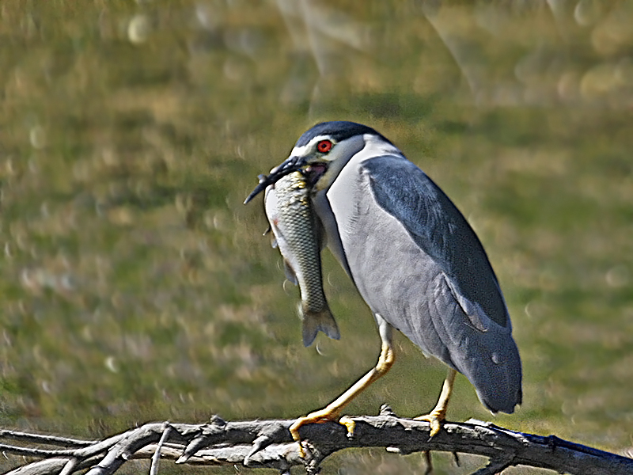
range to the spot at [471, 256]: 1.65 m
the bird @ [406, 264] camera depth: 1.68 m
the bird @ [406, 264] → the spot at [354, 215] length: 0.10 m
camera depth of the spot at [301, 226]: 1.70 m
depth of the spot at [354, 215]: 1.70 m
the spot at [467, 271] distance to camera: 1.65 m
